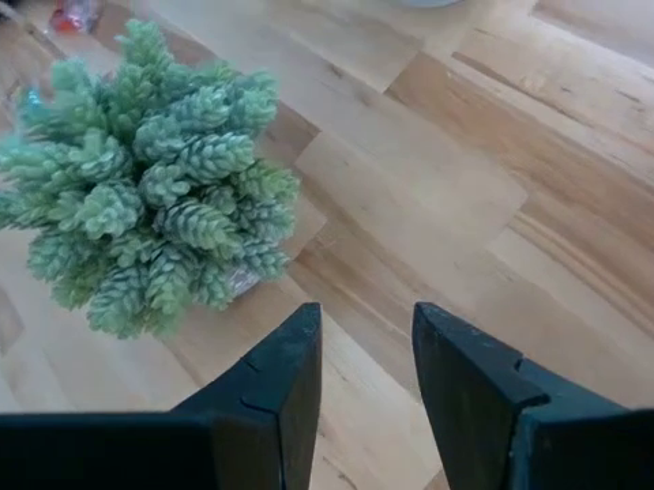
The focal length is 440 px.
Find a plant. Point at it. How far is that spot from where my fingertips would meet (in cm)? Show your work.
Where the fingertips would meet: at (374, 320), depth ~ 10.9 cm
Plant: at (157, 206), depth ~ 19.4 cm
Ahead = object depth - fingertip depth = 19.4 - 10.9 = 8.5 cm
Right of the fingertips ~ -8.7 cm
Down from the fingertips ~ -3.6 cm
Distance = sqrt(ahead**2 + right**2 + down**2) = sqrt(8.5**2 + (-8.7)**2 + (-3.6)**2) = 12.7 cm
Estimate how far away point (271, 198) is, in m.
0.203
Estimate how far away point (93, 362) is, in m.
0.323
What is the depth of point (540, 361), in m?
0.222
